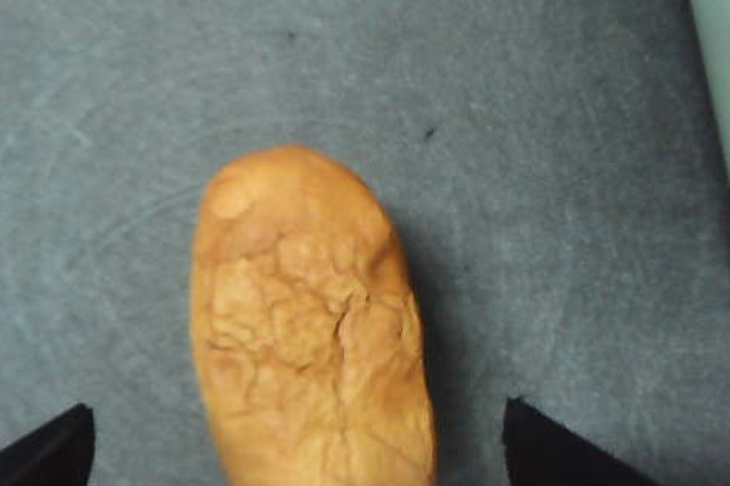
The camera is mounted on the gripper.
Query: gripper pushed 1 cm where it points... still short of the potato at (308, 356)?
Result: yes
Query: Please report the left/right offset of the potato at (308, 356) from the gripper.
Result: 0.1 cm to the right
